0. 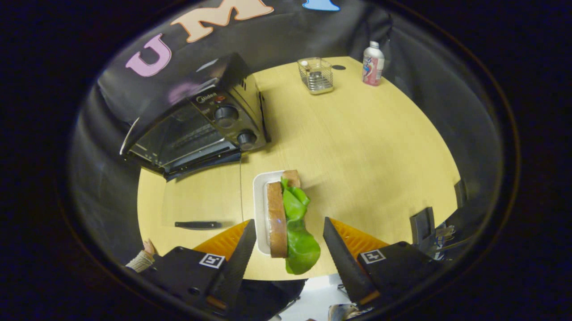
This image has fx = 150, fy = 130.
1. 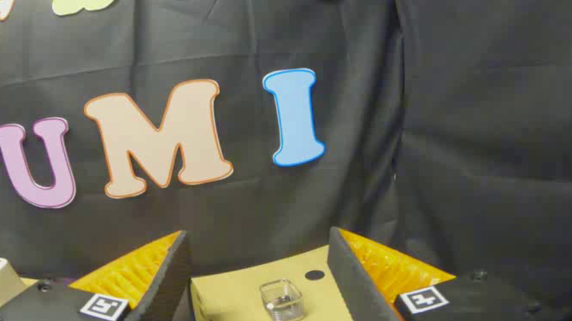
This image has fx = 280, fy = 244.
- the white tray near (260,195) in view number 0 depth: 25.5 centimeters
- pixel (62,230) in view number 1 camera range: 62.0 centimeters
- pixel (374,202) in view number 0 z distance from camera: 23.2 centimeters
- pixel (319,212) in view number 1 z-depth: 89.7 centimeters
